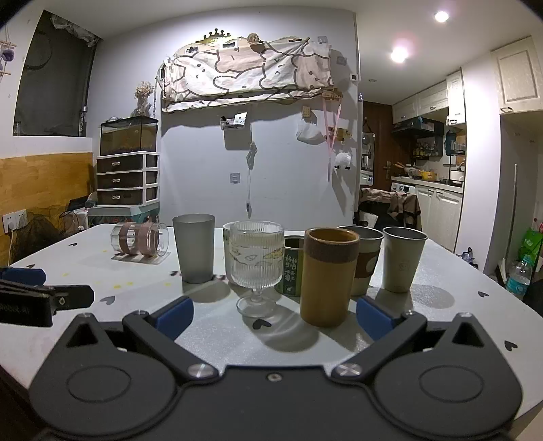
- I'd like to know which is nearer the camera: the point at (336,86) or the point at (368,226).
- The point at (336,86)
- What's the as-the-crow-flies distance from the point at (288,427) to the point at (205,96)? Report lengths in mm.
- 1443 millimetres
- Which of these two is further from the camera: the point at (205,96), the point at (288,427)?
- The point at (205,96)
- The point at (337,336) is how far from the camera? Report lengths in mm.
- 296 millimetres
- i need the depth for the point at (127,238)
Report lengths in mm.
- 495 millimetres
